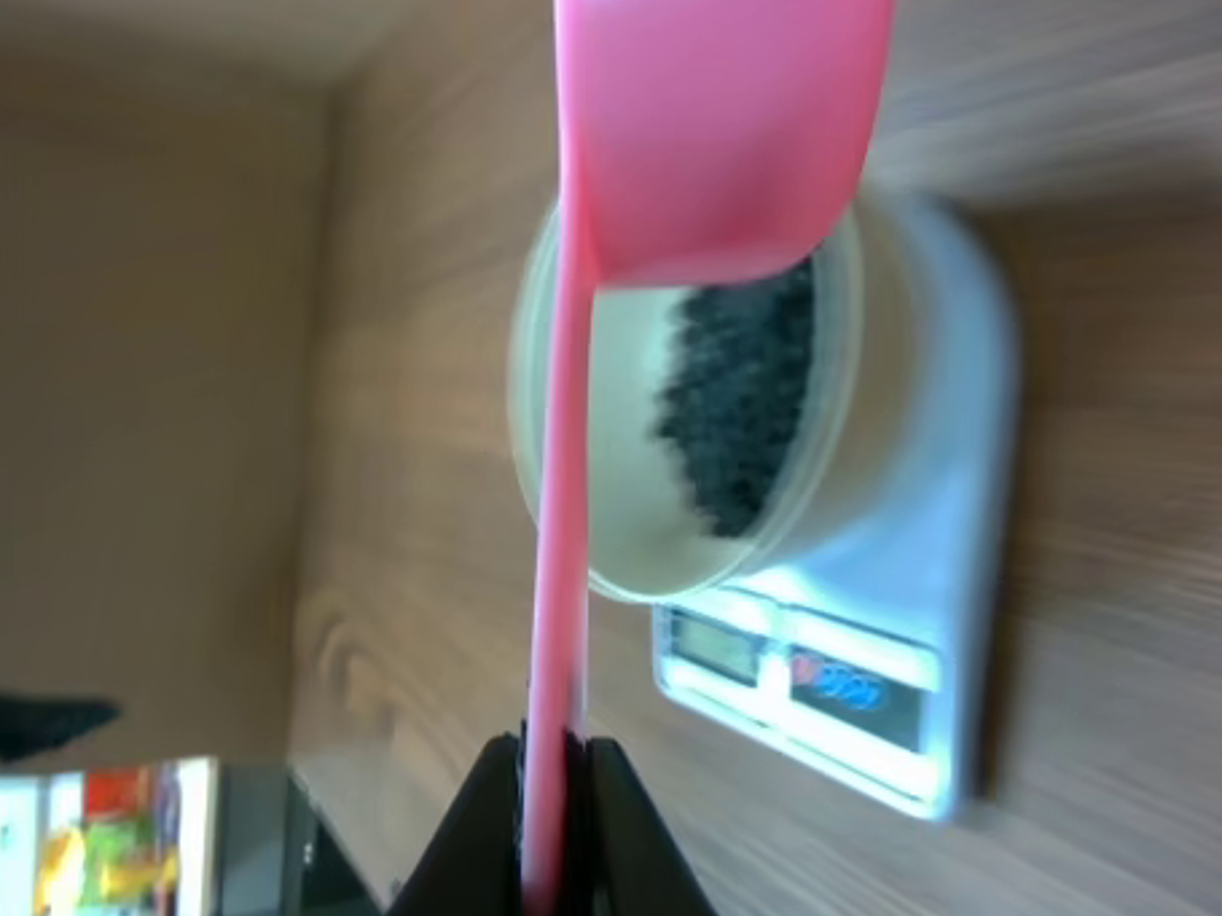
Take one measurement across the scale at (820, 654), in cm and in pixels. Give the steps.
True size ≈ 18.5 cm
Opposite edges: (785, 752), (1006, 303)
Apparent size = sqrt((1006 - 785)^2 + (752 - 303)^2) = 500 px
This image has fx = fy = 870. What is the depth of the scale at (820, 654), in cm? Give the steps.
Distance from the camera = focal length * true size / apparent size = 870 * 18.5 / 500 = 32.2 cm
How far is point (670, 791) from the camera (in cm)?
42.8
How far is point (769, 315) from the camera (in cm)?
30.3
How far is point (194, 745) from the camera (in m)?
0.982
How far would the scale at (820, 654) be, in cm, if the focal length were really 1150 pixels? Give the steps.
Distance from the camera = focal length * true size / apparent size = 1150 * 18.5 / 500 = 42.5 cm
